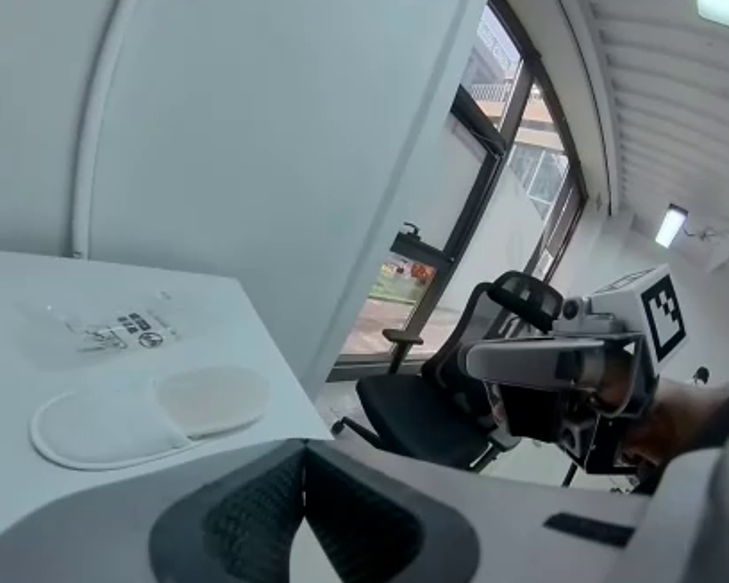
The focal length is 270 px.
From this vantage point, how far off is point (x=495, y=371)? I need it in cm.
It's 17.9 cm away.
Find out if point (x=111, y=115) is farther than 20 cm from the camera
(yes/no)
yes
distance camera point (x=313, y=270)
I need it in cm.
94.9 cm or so.
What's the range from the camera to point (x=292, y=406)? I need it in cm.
Approximately 37.5 cm.
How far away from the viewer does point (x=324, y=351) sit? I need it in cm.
Approximately 115.1 cm.
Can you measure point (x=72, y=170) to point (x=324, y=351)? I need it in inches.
Close to 42.3 in.
